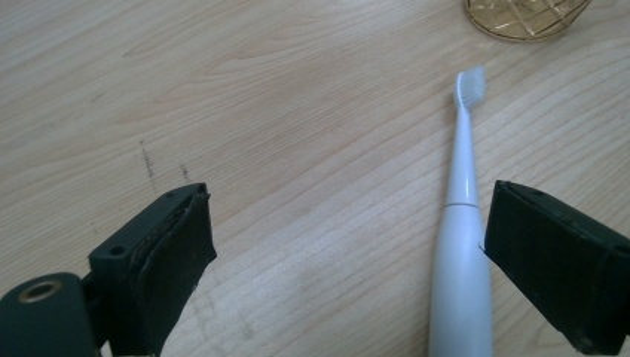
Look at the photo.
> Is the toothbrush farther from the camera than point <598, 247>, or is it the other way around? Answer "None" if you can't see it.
toothbrush
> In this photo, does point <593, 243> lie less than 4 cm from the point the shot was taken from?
No.
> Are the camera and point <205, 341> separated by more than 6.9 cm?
Yes.
